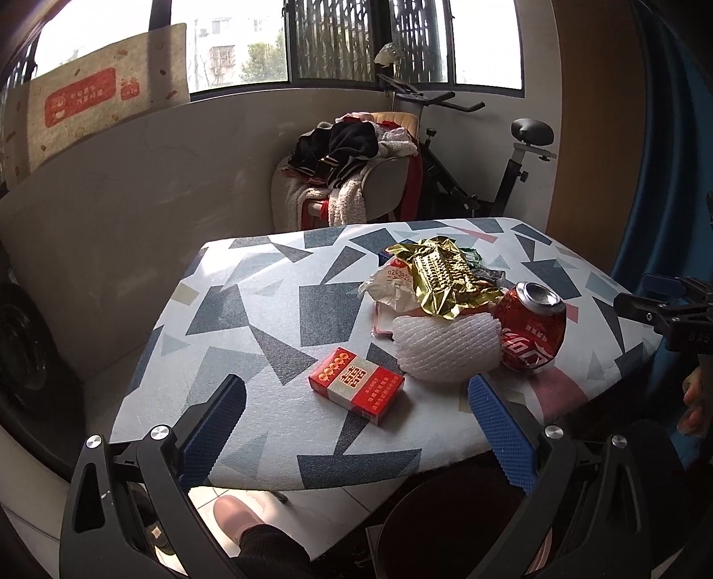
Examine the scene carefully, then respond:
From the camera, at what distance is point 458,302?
11.87 inches

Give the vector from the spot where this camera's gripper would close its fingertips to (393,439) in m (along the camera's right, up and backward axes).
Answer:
(0.038, -0.107, -0.112)

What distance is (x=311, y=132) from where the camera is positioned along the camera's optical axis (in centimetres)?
109.8

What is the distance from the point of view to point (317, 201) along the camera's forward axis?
42.03 inches

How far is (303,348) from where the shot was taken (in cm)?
35.0

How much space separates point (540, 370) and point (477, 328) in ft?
0.40

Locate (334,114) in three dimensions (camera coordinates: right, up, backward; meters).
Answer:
(-0.112, 1.007, -1.278)

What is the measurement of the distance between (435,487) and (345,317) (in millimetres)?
301

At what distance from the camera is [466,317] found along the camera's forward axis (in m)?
0.29

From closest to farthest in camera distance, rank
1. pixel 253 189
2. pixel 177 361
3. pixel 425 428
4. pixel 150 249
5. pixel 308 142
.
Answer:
pixel 425 428 → pixel 177 361 → pixel 150 249 → pixel 308 142 → pixel 253 189

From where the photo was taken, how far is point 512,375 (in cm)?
28.8

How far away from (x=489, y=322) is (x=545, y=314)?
2.59 inches

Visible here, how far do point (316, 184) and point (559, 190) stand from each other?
948 mm

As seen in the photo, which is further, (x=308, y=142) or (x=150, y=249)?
(x=308, y=142)

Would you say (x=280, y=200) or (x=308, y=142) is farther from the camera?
(x=280, y=200)

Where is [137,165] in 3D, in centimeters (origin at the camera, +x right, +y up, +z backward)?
(-86.5, 52.3, -74.3)

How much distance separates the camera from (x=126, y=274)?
0.89 meters

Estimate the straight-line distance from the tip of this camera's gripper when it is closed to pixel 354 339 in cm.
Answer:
23.3

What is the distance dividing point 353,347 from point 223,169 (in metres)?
1.10

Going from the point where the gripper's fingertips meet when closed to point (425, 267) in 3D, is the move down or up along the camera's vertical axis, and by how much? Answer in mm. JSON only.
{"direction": "up", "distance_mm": 71}

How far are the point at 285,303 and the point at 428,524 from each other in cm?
45.1

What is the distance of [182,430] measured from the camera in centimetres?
6.9

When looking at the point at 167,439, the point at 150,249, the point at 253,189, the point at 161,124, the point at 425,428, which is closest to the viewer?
the point at 167,439

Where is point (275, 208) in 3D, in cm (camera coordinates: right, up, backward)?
(-38.4, 42.5, -124.4)

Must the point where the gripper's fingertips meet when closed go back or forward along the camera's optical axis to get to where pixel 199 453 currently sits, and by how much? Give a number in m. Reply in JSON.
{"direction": "back", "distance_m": 0.062}

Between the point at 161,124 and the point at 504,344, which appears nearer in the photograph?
the point at 504,344

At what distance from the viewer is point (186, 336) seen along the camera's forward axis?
37.1cm
